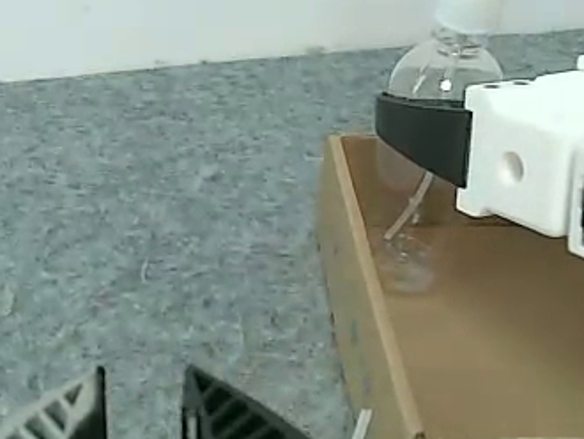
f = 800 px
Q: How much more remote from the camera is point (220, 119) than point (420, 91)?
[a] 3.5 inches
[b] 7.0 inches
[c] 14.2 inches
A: b
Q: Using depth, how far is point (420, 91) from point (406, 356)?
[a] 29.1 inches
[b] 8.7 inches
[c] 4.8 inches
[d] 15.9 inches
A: c
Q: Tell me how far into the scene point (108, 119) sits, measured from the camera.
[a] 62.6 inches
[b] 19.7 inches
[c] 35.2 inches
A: b
